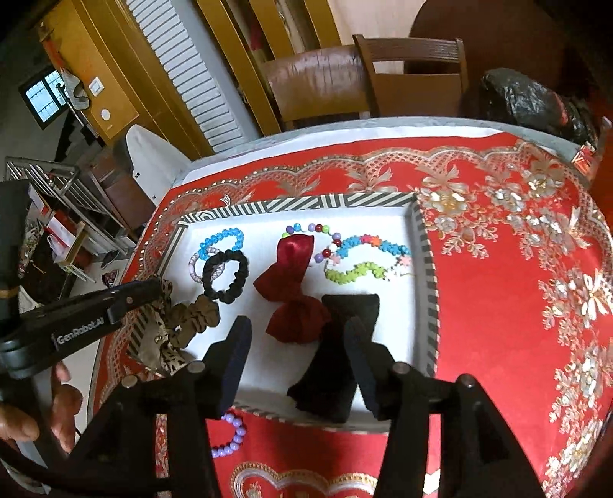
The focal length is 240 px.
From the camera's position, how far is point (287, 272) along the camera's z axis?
23.3 cm

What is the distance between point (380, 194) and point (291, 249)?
113 mm

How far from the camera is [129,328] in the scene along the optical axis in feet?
0.98

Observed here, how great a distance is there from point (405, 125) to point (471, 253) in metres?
0.30

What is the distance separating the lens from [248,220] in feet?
1.03

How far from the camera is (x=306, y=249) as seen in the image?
22.4 centimetres

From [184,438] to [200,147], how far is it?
1.21m

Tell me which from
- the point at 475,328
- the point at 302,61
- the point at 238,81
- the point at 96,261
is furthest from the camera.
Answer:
the point at 96,261

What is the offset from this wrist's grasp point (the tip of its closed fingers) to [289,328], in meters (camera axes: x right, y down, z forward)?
(-0.007, 0.023, 0.074)

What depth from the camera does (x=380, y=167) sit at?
314mm

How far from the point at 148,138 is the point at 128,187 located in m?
0.27

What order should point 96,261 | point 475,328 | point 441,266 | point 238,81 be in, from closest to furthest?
point 475,328 < point 441,266 < point 238,81 < point 96,261

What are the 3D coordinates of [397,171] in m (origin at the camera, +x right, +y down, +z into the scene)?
(0.147, -0.132, 0.300)

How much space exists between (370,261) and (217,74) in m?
1.01

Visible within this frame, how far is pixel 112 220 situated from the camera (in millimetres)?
1774

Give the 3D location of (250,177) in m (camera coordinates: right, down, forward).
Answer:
(-0.081, -0.150, 0.394)

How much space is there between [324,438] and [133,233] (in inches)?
47.57

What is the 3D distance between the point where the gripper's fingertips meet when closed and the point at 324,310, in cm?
6.4

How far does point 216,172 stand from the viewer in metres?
0.45

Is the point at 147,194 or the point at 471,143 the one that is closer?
the point at 471,143

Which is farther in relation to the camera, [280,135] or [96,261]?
[96,261]

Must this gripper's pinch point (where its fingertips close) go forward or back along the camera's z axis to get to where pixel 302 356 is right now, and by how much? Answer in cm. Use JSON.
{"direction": "forward", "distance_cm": 7.6}

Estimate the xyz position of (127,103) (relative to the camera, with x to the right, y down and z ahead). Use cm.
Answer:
(-74.3, -70.0, 65.2)

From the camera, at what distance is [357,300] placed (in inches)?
7.40

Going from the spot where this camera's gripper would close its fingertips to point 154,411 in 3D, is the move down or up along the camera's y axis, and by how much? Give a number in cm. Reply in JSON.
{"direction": "down", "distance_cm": 1.8}

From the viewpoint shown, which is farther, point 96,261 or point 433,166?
point 96,261

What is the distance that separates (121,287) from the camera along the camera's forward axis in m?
0.14
